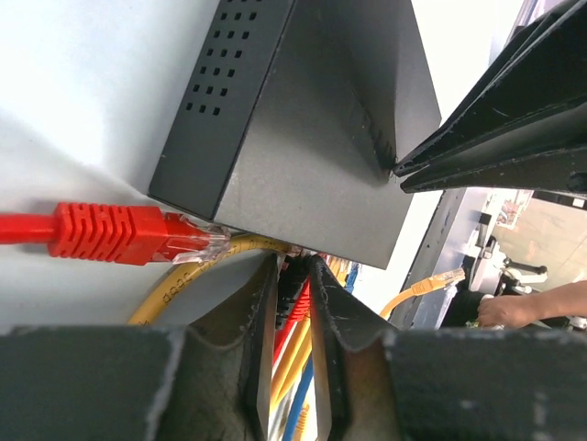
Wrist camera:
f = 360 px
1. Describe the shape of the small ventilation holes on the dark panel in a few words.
Small squares
2. So how far away from us is the surface at 428,155 in this picture (inches)?
6.2
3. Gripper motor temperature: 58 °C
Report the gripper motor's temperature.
The gripper motor's temperature is 58 °C.
4. How far does the surface at 247,231 lie from the point of view of this shot (inches)?
4.0
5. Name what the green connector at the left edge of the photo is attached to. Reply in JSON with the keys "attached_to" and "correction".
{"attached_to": "a red cable", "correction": "The connector at the left edge has a red boot, not a green one."}
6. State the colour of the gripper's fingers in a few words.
Black
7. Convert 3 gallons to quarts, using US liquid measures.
Three US gallons equal 12 US liquid quarts.
8. how far away is the red boot at 300,299 from the camera in this shot
Measure in inches.
6.2
